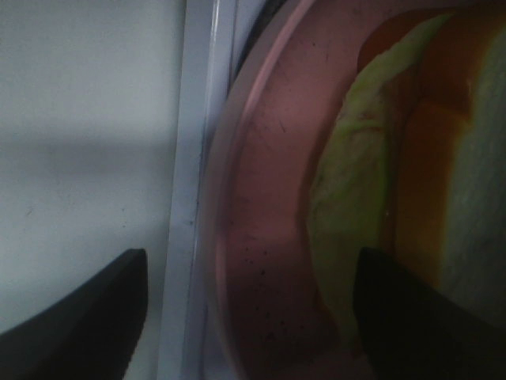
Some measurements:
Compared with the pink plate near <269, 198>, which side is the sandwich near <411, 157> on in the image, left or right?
Right

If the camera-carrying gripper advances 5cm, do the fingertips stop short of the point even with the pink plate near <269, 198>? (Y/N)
N

